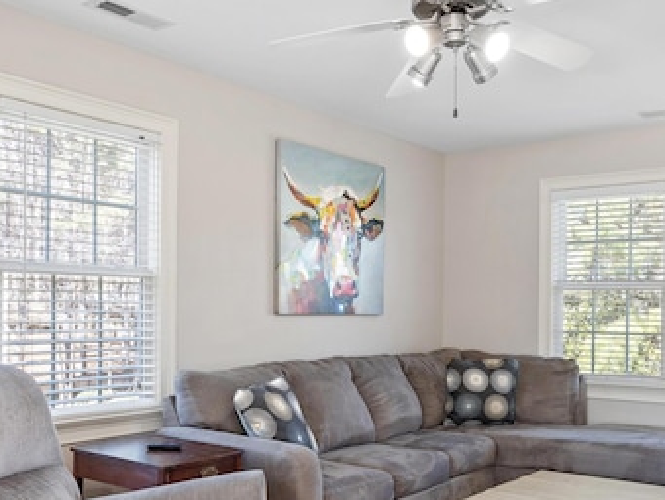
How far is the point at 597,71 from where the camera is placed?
408 centimetres

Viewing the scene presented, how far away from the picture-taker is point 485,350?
19.2 feet

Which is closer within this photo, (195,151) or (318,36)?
(318,36)

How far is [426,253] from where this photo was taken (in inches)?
233

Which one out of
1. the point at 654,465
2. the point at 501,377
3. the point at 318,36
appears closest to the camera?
the point at 318,36

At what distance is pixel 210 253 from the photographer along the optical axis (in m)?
4.09

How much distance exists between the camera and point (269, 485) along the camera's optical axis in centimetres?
309

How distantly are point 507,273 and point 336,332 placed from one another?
1.53 meters

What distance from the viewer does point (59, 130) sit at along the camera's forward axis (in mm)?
3429

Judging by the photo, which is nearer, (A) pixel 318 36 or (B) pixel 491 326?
(A) pixel 318 36

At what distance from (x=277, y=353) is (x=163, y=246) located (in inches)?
41.5

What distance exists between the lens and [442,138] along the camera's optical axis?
18.3ft

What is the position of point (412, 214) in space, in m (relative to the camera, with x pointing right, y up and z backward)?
(0.58, 0.25, -5.76)

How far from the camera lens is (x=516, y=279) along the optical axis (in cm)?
574

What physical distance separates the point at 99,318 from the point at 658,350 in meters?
3.61

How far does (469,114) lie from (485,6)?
7.83 ft

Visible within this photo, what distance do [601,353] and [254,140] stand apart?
280cm

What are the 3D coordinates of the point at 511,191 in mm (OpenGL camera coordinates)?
(1293, 415, -5828)

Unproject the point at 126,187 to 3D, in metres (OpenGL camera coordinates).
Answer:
(-0.98, 0.29, -3.72)

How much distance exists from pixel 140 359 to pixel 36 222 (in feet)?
2.76

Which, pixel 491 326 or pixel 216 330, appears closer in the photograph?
pixel 216 330

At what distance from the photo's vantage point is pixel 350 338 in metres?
5.11

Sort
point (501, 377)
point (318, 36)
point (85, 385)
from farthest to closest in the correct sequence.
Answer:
point (501, 377), point (85, 385), point (318, 36)
